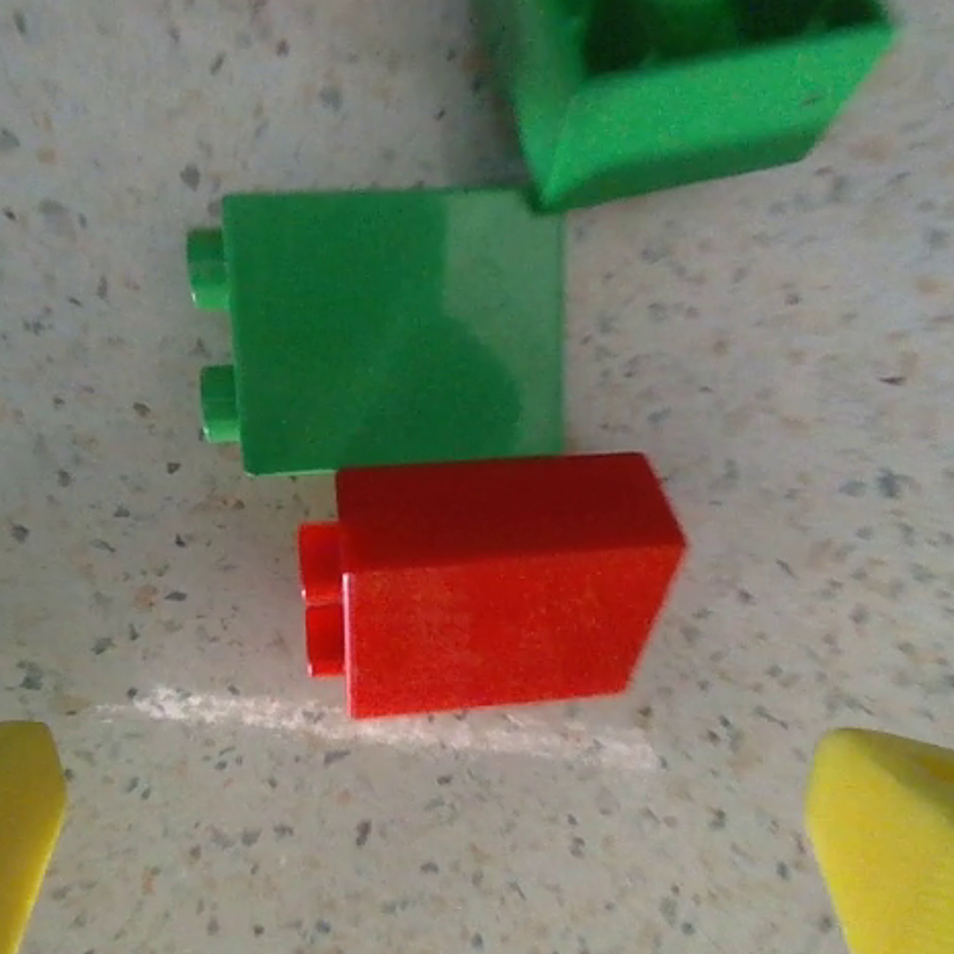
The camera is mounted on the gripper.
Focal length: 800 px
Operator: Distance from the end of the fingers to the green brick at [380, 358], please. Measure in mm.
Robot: 48
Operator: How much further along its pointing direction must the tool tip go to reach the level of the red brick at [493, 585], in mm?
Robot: 5
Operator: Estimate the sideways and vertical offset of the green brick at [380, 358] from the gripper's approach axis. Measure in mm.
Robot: left: 6 and up: 43
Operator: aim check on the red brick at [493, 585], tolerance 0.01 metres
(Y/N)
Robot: N
